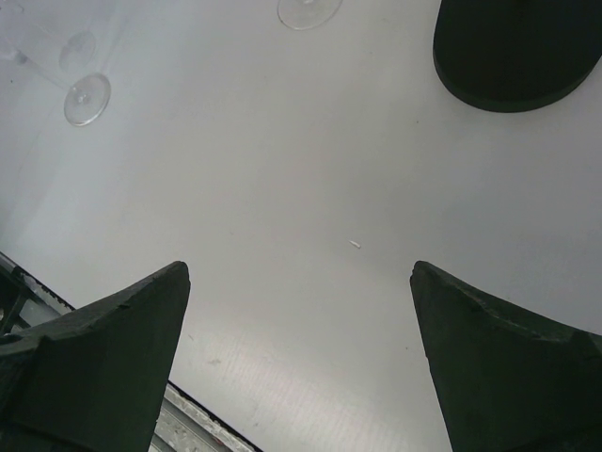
Prompt: Is point (71, 400) further back in the scene than point (394, 375)?
(A) No (B) Yes
Response: (A)

Prompt: Which object, point (513, 288) or point (328, 113), has more distance to the camera?
(A) point (513, 288) (B) point (328, 113)
Response: (B)

Prompt: Tell me how far into the scene point (410, 344) sits, measured from the camera.
(A) 107.9 centimetres (B) 68.0 centimetres (C) 27.0 centimetres (D) 42.8 centimetres
Response: (C)

Prompt: Let me know the depth of point (155, 194).
(A) 37.8 centimetres (B) 67.2 centimetres
Response: (A)

Prompt: Could you work out the distance between point (328, 113) and point (513, 288)?
(A) 34.7 centimetres (B) 20.8 centimetres (C) 96.5 centimetres (D) 57.8 centimetres
Response: (B)

Prompt: I'd like the distance from the camera to point (109, 154).
(A) 41.3 centimetres (B) 60.7 centimetres (C) 28.0 centimetres (D) 19.0 centimetres
Response: (A)

